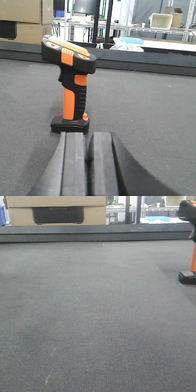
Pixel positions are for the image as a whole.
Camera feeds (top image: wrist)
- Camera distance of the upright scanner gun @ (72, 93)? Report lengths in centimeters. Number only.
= 40.2
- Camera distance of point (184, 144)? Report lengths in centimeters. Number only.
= 43.6
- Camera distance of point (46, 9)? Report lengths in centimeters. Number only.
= 95.0
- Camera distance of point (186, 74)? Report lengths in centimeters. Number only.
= 94.4
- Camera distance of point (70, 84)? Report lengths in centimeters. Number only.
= 39.5
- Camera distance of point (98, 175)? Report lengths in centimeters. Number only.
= 8.5
